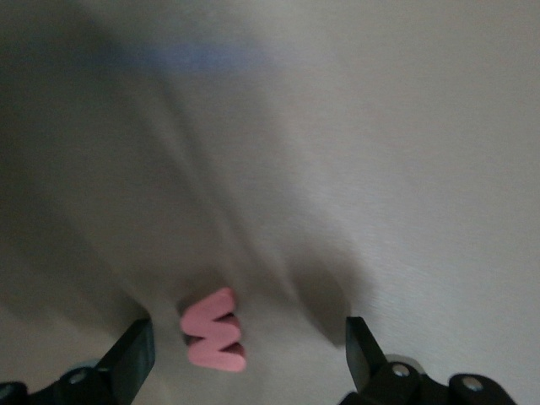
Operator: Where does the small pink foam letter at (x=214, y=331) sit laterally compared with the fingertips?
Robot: Left: 1.4 cm
